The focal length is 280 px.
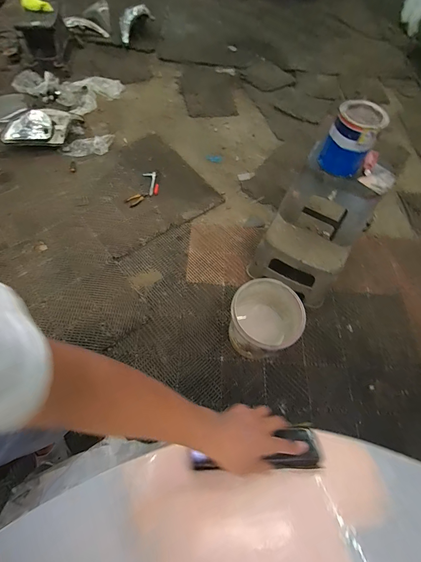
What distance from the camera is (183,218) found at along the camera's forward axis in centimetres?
172.8

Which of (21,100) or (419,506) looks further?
(21,100)

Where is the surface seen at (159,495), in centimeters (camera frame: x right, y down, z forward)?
(-8.5, 35.6, 47.0)

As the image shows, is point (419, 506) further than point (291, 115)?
No

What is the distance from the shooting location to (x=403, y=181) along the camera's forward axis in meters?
2.07

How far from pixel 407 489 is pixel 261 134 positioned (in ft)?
7.36

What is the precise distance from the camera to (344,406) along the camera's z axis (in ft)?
4.10

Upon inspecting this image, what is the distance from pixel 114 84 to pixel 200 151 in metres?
0.89

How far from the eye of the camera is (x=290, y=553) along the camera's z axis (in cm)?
41.9

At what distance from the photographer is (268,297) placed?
128.6 cm

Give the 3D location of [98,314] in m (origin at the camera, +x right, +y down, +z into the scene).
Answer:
(-0.551, 0.166, 1.395)

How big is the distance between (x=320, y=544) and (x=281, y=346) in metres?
0.67

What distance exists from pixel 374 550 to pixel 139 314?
1154 millimetres

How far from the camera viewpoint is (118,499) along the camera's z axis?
0.47 m

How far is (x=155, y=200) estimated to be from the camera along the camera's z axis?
1753 millimetres

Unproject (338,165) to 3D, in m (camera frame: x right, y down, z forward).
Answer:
(0.487, -0.439, 1.081)

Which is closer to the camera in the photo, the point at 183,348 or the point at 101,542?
the point at 101,542

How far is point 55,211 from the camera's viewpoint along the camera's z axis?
1661 millimetres

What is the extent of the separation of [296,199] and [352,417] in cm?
98.9

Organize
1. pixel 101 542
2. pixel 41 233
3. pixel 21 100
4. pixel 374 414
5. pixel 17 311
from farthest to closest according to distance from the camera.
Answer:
pixel 21 100 > pixel 41 233 > pixel 374 414 > pixel 101 542 > pixel 17 311

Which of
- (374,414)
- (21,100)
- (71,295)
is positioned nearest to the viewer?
(374,414)

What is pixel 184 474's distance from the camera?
0.49 meters

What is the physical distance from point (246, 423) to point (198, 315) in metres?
0.99
